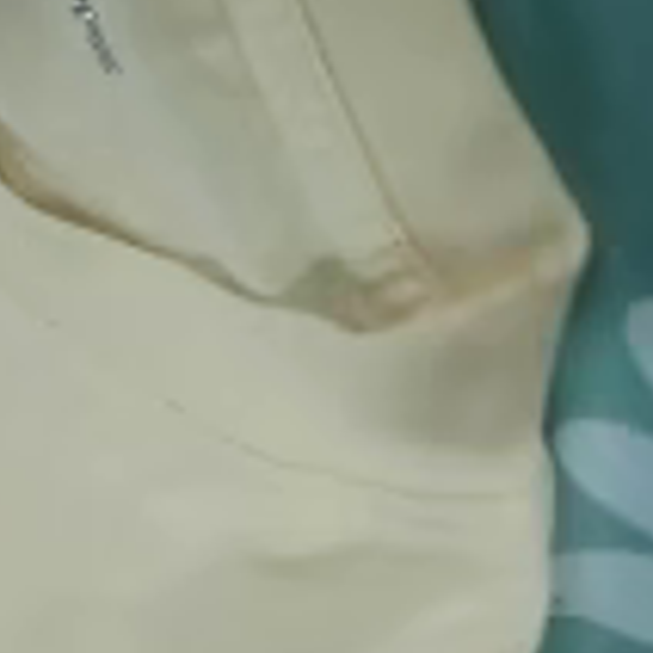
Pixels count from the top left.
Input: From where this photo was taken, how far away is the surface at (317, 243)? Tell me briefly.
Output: About 20 centimeters from the camera.
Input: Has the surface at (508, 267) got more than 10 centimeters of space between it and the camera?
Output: Yep.
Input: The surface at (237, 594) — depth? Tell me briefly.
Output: 23 centimeters, roughly.
